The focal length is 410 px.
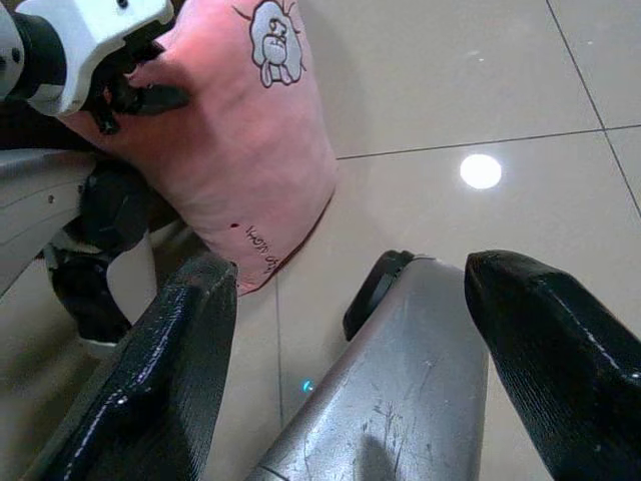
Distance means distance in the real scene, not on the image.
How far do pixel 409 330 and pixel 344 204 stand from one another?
0.46 m

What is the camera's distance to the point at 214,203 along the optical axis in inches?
17.65

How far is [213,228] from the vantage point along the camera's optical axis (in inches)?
19.02

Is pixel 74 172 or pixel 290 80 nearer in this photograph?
pixel 74 172

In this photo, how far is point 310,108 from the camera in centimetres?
46.1

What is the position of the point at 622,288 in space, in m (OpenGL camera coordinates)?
(0.400, -0.069, -0.539)

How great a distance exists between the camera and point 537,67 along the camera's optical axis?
2.312 ft

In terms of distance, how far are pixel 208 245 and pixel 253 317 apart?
12.6cm

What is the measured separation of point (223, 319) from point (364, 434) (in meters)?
0.07

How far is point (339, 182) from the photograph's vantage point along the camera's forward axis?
25.31 inches

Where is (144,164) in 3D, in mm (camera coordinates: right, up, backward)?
(-169, 68, -391)

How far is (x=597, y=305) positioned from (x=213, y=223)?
1.453ft

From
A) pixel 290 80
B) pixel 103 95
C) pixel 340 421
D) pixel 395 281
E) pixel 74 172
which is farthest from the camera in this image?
pixel 290 80

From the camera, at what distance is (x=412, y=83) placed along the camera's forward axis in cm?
71.3

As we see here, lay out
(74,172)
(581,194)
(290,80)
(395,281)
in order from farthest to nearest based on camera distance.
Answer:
(581,194), (290,80), (74,172), (395,281)

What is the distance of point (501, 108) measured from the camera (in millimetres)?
677

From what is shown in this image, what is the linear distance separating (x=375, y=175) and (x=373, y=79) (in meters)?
0.20

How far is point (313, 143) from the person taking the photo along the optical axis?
19.46 inches

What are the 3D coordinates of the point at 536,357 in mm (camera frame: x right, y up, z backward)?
(39, -22, -73)

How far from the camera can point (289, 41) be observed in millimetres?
400

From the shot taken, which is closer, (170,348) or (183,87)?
(170,348)

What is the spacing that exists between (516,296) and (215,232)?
0.45 meters

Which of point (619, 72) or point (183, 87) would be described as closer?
point (183, 87)
